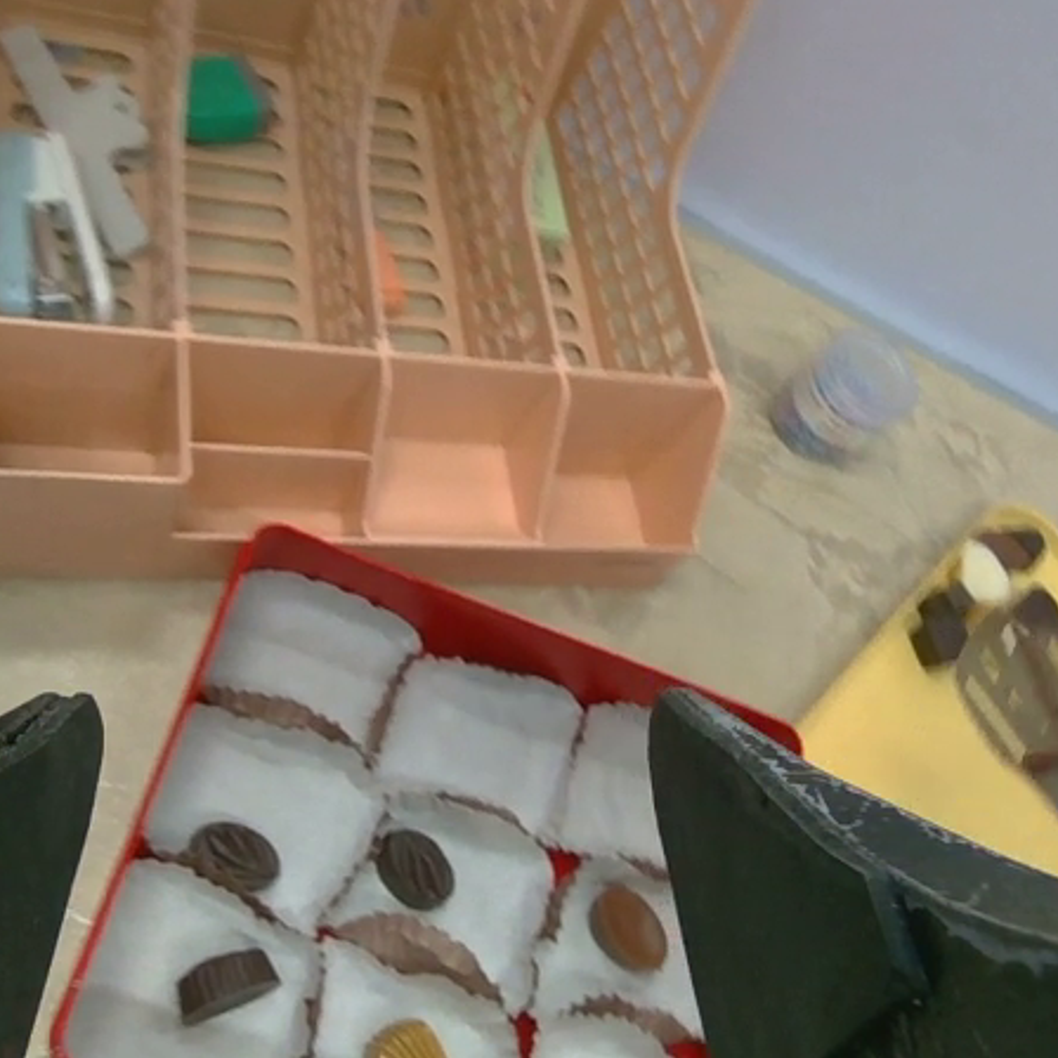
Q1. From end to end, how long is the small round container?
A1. 3.0 in

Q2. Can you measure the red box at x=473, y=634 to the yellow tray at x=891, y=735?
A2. 9.7 in

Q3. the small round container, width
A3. 2.0 in

